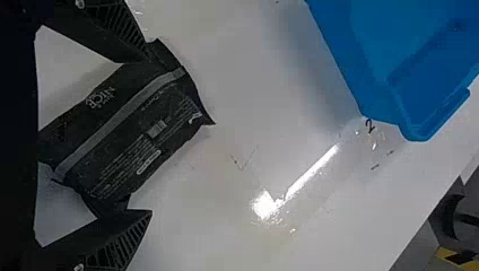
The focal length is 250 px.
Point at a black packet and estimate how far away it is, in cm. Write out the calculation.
Location: (109, 142)
Opposite edges: (63, 184), (193, 81)
Size in the image = sqrt((193 - 63)^2 + (184 - 81)^2) = 166 px
Real size: about 13.0 cm
Distance from the camera = focal length * real size / size in the image = 250 * 13.0 / 166 = 19.6 cm
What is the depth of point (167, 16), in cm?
22.3
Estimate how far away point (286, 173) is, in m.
0.278
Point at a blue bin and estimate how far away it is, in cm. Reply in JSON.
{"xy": [403, 42], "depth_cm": 35.4}
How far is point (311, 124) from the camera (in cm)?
29.0
